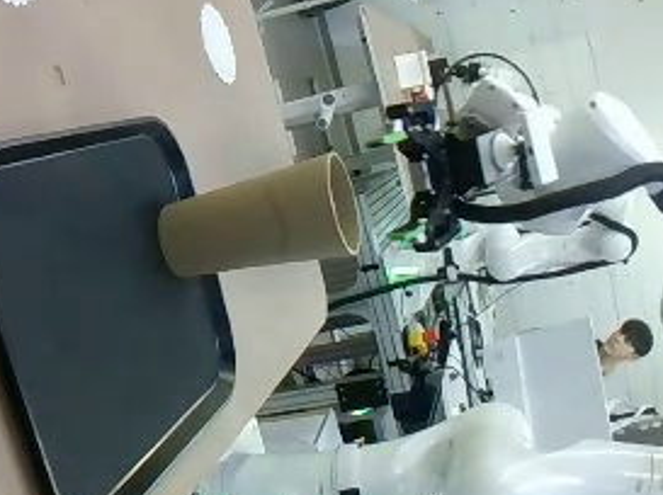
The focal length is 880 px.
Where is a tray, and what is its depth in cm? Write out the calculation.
Pixel: (120, 350)
Endpoints: (56, 136), (152, 485)
Size in the image = √((152 - 56)² + (485 - 136)²) = 362 px
Real size ≈ 26.2 cm
Distance = focal length · real size / size in the image = 880 · 26.2 / 362 = 63.7 cm
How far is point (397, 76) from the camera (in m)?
2.479
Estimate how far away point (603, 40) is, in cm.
473.8
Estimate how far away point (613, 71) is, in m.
4.754
